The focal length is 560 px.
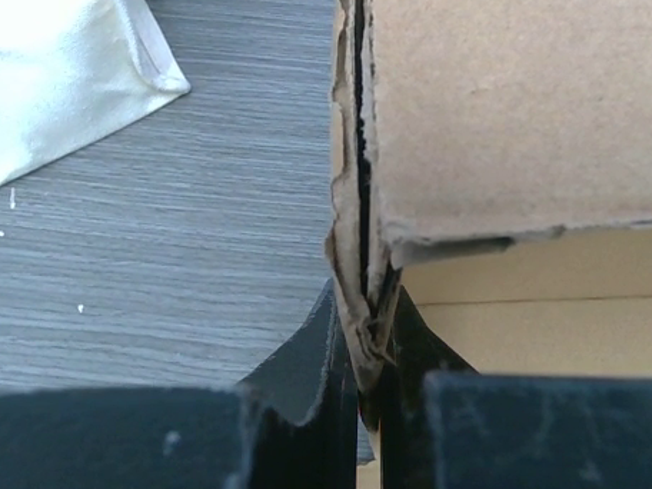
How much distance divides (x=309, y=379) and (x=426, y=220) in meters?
0.031

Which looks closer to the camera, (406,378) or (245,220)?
(406,378)

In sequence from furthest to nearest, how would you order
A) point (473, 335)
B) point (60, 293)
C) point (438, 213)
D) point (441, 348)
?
1. point (60, 293)
2. point (473, 335)
3. point (441, 348)
4. point (438, 213)

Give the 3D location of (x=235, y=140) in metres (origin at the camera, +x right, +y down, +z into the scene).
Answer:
(-0.043, -0.050, 0.275)

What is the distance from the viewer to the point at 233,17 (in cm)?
30.1

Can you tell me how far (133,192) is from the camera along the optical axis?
270mm

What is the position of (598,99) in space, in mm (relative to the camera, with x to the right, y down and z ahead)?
(40, -21, 78)

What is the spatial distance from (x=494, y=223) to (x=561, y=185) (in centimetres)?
1.1

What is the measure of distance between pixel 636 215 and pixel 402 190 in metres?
0.031

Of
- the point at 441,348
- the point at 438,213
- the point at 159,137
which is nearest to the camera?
the point at 438,213

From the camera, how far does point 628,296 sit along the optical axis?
0.221 metres

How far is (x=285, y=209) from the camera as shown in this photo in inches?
10.23

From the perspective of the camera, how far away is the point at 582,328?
22.0 cm

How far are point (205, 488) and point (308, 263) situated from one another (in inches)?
8.59

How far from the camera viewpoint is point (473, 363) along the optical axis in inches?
8.74

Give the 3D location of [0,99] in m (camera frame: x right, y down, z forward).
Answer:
(-0.135, -0.061, 0.245)

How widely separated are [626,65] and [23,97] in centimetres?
24.3

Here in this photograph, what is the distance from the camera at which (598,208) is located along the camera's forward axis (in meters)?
0.071

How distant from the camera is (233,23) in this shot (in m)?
0.300

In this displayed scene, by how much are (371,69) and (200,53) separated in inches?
9.22

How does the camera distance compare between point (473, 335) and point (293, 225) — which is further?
point (293, 225)

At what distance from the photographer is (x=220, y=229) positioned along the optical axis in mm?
260

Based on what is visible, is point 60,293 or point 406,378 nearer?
point 406,378
